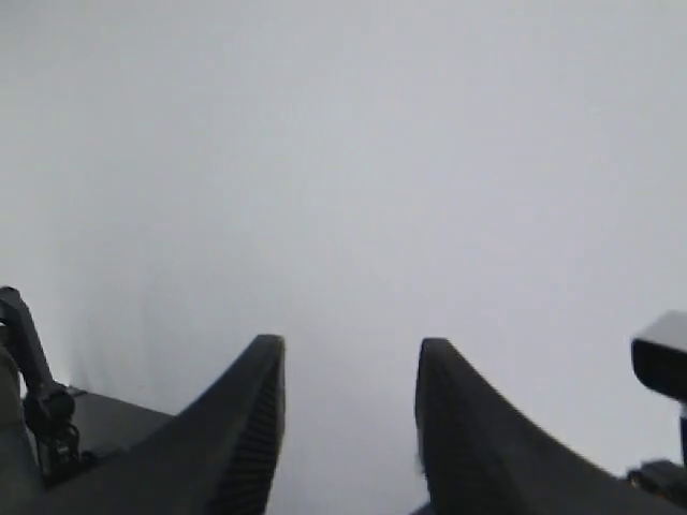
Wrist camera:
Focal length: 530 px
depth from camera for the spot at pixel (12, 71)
75.1 centimeters

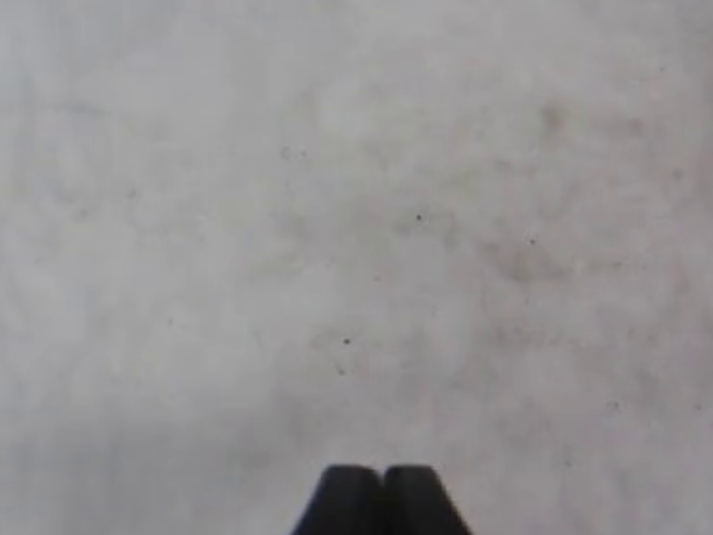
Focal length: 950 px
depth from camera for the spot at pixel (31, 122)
22.5 centimeters

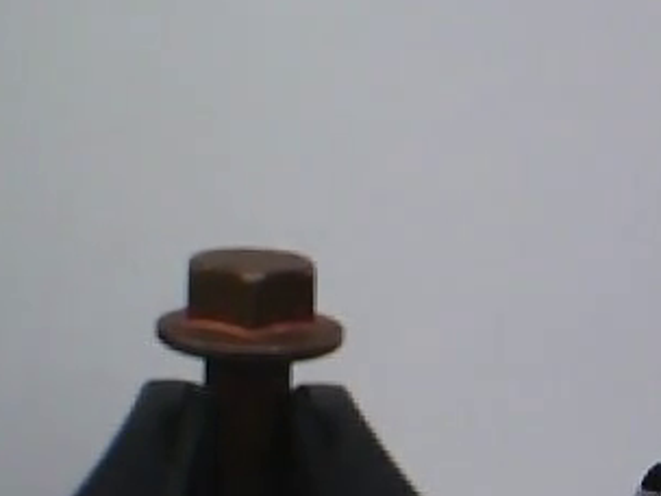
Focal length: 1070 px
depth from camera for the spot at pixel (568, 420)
75.1 centimeters

